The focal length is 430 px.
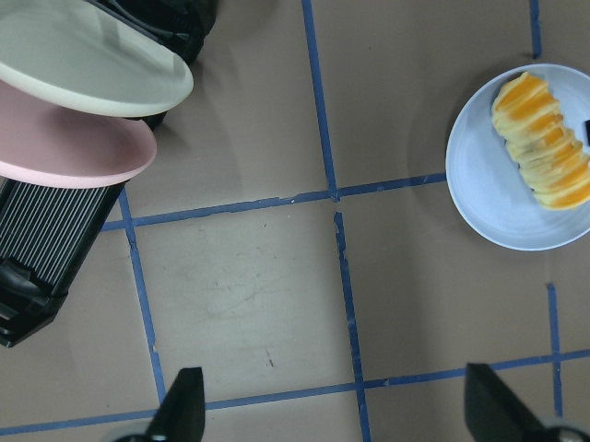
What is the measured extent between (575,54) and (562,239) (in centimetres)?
20.7

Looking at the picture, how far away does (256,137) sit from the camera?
0.483 meters

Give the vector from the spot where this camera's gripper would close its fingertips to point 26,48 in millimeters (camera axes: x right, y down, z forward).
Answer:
(-218, -189, 160)

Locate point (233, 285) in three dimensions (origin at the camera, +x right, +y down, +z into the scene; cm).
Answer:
(-7.8, 7.8, 50.7)

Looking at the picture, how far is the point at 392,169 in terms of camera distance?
19.24 inches

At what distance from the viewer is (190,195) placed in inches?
19.35

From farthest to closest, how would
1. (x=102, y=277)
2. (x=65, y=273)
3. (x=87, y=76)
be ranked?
(x=102, y=277) → (x=65, y=273) → (x=87, y=76)

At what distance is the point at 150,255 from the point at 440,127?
14.38 inches

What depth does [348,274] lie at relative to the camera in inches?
19.90

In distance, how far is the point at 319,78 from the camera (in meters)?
0.474

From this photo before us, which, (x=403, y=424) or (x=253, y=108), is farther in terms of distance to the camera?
(x=403, y=424)

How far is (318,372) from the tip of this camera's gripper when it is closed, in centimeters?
38.4

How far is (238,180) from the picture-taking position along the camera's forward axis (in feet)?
1.605

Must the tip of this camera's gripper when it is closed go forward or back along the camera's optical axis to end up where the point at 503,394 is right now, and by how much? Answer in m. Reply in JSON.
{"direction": "back", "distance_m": 0.038}

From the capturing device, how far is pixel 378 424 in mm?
532

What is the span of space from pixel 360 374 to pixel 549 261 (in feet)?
0.863

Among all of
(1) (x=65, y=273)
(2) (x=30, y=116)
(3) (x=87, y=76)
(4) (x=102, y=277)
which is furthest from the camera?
(4) (x=102, y=277)

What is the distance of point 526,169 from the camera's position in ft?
1.522

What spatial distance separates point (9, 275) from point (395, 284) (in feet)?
1.437

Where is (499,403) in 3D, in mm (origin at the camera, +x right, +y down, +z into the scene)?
(56, 52, 120)

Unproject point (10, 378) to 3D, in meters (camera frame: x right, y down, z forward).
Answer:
(-0.355, 0.194, 0.522)

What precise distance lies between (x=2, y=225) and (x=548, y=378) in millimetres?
667

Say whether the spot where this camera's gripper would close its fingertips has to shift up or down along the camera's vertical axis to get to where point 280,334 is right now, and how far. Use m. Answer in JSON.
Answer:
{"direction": "down", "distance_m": 0.080}

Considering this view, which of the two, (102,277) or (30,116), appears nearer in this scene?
(30,116)

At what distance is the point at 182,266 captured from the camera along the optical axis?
50.3cm

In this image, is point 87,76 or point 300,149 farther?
point 300,149

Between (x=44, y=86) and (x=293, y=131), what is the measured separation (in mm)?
250
